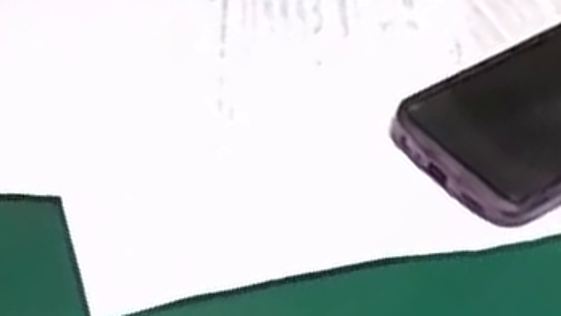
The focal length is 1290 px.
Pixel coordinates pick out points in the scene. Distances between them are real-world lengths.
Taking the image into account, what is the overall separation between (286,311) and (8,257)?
11.3cm

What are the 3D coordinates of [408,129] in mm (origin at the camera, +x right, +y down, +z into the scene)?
(57, -13, 573)

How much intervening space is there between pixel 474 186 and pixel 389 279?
0.064 m

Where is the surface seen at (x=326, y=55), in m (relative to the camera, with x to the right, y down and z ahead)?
(0.022, -0.050, 0.632)

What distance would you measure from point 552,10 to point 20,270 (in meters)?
0.302

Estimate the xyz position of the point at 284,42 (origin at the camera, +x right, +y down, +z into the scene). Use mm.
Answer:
(2, -57, 641)

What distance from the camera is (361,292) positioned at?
0.512 meters

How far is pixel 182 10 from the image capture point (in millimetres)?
664

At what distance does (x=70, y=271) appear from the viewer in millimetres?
514

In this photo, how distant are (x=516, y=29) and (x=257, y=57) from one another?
0.129m

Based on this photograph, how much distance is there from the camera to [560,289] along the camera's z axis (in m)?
0.518

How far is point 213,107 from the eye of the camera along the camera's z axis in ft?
1.954

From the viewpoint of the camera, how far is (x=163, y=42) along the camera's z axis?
0.636 metres

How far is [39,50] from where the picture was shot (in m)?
0.629

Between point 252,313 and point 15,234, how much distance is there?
10.4cm

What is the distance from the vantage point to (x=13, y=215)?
537 mm

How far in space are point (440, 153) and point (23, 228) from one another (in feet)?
0.592

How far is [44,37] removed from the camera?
642 mm
